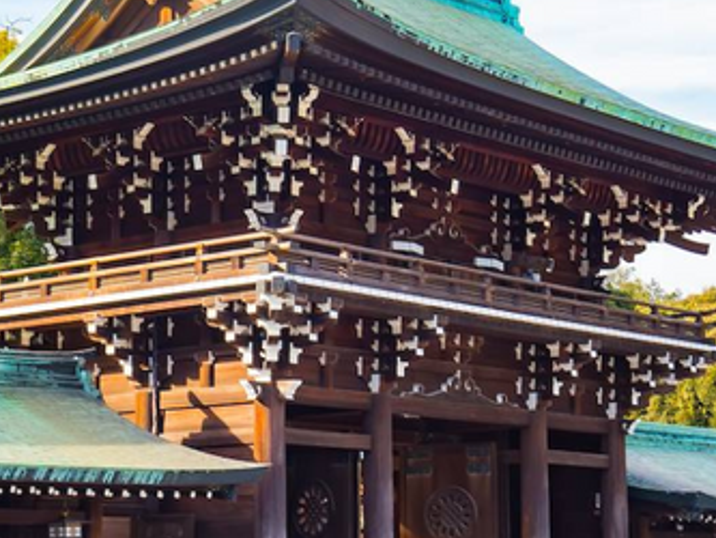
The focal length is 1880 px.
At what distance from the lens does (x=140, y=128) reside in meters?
24.3

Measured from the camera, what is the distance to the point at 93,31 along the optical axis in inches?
1053

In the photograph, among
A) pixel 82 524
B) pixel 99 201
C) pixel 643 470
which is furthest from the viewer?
pixel 643 470

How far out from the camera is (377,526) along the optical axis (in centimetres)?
2434

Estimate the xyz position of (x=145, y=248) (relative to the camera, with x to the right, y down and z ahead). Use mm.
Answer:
(-2958, -282, 26018)

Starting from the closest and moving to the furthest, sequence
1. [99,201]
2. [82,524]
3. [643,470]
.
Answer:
[82,524] → [99,201] → [643,470]

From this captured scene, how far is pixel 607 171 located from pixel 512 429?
4.00 meters

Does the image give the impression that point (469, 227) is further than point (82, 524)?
Yes

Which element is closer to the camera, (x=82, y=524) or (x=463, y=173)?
(x=82, y=524)

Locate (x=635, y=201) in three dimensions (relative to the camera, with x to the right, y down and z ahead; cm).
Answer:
(423, -104, 2925)

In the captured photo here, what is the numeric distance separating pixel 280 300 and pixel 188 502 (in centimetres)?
348

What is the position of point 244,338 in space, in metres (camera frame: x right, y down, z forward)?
(-1.42, 0.87, 23.33)

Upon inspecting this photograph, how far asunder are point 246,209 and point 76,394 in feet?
11.1

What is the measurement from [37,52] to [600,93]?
876cm

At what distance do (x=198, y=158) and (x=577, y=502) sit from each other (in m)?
9.02

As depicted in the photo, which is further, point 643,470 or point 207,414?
point 643,470

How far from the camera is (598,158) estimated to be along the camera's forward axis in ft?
89.0

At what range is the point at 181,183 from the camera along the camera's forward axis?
25325 mm

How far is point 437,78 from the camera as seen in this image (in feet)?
77.3

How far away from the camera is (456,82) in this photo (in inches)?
935

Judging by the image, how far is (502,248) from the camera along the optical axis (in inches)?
1111

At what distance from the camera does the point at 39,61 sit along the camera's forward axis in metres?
27.0

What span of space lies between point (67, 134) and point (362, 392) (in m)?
5.20
